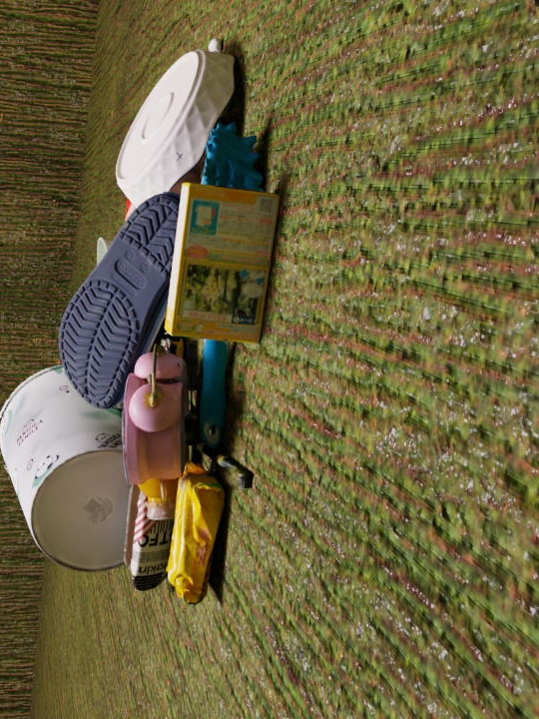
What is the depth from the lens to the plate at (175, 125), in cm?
106.5
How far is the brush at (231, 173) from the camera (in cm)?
91.8
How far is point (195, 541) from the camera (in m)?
0.936
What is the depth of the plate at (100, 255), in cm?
125.1
